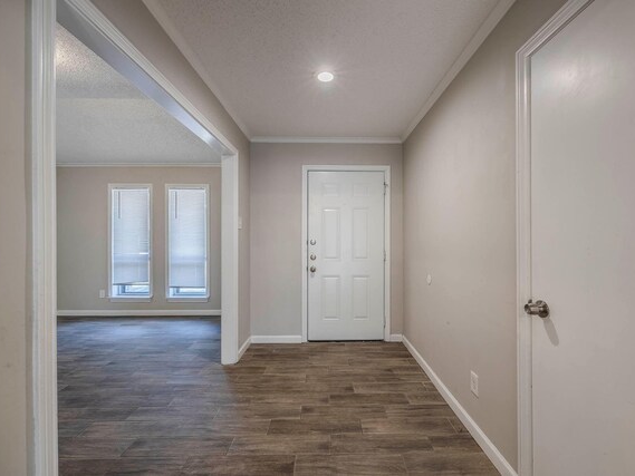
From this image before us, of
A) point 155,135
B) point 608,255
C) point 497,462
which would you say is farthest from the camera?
point 155,135

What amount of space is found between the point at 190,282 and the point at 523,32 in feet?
16.5

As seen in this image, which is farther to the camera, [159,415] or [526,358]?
[159,415]

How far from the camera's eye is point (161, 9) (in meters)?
1.57

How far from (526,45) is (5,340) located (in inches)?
85.8

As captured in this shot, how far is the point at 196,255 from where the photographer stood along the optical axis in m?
4.94

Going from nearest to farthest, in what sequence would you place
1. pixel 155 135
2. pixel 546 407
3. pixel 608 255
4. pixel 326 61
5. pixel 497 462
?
1. pixel 608 255
2. pixel 546 407
3. pixel 497 462
4. pixel 326 61
5. pixel 155 135

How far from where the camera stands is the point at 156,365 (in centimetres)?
299

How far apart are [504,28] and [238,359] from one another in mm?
3268

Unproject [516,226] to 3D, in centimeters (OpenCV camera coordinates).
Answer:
(95, -5, 138)

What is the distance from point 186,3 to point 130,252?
4418 mm

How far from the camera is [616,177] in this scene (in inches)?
35.2

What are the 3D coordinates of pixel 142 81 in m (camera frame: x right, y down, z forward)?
(-0.91, -0.81, 1.57)

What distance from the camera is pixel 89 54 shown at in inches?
80.2

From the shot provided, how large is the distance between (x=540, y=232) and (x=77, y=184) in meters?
6.18

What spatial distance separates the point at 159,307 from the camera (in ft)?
16.2

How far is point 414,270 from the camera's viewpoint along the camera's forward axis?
3061 millimetres

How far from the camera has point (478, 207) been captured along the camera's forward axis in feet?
5.74

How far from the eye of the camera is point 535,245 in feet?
4.14

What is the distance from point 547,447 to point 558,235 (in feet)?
2.88

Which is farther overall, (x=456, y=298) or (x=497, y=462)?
(x=456, y=298)

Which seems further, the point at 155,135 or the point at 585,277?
the point at 155,135

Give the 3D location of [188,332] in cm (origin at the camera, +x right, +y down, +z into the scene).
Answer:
(-174, 128, 405)
